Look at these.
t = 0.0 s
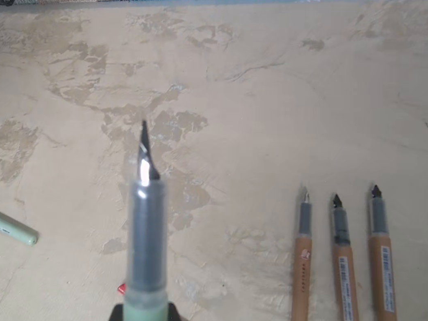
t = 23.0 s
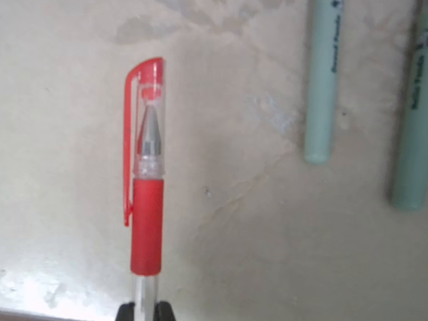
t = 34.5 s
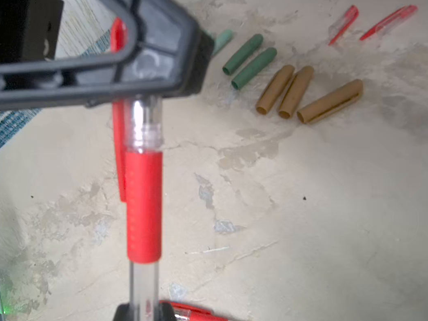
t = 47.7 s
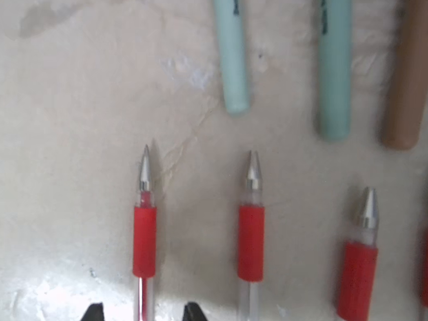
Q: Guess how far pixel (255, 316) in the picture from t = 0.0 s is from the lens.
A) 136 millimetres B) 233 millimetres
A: B)
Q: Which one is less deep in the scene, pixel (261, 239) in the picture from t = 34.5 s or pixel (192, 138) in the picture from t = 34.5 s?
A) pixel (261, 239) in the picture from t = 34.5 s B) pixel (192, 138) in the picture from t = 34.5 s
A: A)
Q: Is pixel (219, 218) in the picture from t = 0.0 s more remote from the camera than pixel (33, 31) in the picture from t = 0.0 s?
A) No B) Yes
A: A)
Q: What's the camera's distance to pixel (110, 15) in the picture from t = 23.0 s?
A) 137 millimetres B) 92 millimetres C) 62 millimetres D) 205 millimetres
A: A)
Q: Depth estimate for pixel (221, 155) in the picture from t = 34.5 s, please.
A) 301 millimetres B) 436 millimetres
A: A)
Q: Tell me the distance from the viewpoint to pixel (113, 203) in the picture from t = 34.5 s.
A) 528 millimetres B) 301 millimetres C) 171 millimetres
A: B)
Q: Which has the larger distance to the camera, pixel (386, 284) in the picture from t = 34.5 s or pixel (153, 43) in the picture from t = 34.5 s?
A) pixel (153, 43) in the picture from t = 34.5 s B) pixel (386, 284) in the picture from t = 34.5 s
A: B)
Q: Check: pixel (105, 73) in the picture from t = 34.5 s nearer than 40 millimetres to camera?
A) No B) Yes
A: A)
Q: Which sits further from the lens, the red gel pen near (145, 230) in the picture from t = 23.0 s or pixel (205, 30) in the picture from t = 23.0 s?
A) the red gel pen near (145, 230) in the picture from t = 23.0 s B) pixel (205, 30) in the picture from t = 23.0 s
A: B)
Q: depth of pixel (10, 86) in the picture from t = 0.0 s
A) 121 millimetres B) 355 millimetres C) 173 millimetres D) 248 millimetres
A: B)
